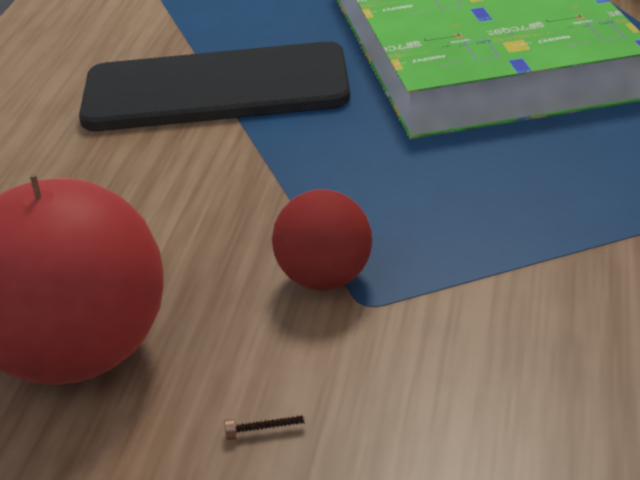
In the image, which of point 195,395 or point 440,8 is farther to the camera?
point 440,8

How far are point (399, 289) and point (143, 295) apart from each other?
0.387 feet

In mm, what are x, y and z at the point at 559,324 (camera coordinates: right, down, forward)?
(97, 34, 520)

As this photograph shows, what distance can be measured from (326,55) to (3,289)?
309mm

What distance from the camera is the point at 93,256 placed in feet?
1.544

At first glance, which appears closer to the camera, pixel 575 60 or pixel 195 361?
pixel 195 361

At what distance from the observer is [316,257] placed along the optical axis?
52.4cm

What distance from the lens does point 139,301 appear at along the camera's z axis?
48.4 cm

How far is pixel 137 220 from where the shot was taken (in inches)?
19.54

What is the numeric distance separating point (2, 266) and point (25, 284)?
0.012m

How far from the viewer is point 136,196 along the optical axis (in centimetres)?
62.8

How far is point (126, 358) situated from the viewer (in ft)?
1.714

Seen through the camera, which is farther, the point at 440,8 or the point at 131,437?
the point at 440,8

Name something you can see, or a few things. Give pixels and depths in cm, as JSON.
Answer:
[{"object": "bolt", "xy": [259, 425], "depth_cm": 47.6}]

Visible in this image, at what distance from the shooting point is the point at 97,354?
1.578ft

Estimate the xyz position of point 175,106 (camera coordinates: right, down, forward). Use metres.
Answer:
(-0.078, -0.072, 0.685)

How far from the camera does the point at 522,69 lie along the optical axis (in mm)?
648

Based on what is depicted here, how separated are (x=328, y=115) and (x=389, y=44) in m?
0.050
